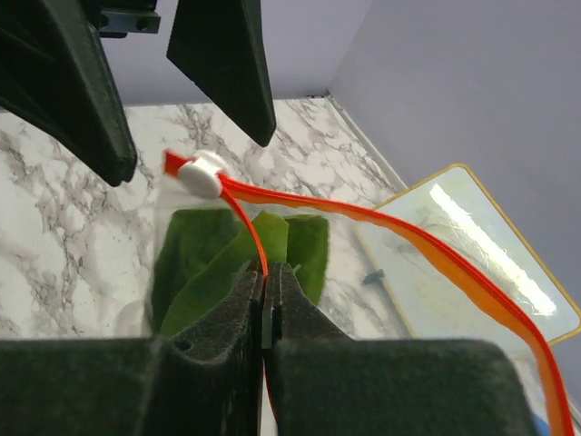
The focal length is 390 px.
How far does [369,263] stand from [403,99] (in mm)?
363

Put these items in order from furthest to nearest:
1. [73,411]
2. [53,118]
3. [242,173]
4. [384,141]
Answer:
[384,141], [242,173], [53,118], [73,411]

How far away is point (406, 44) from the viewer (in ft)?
2.547

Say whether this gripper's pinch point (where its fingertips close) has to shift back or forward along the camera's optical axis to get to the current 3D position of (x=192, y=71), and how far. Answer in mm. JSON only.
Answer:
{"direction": "forward", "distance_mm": 31}

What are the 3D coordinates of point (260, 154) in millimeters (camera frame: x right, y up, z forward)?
(-56, 116, 727)

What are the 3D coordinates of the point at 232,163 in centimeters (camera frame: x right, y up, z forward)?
(-10.1, 9.6, 69.0)

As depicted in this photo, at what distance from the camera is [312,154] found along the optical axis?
0.785 metres

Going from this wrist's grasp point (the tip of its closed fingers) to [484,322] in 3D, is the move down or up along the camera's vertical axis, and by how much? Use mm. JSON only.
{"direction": "down", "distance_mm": 129}

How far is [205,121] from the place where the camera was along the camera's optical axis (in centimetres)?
72.8

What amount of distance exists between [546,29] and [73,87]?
69.1cm

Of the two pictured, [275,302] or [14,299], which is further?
[14,299]

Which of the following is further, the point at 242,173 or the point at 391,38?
the point at 391,38

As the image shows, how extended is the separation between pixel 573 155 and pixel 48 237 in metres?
0.745

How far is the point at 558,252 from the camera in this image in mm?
632

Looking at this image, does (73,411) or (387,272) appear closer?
(73,411)

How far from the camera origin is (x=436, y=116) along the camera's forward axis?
29.76 inches

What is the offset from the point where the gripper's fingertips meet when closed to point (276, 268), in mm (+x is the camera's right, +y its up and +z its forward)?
(3, 2, -16)

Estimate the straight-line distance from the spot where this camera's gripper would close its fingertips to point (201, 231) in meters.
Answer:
0.041

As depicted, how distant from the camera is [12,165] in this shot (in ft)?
1.733

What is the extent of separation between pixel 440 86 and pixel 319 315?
0.750 metres

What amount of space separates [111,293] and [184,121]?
353 mm

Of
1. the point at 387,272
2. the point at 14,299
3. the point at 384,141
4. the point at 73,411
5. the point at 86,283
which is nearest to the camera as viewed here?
the point at 73,411

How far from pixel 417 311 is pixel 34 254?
523 mm

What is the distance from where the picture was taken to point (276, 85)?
34.50 inches

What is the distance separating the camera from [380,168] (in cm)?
84.7

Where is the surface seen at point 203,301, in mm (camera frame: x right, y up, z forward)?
(-35, -33, 158)

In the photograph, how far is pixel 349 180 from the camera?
30.71 inches
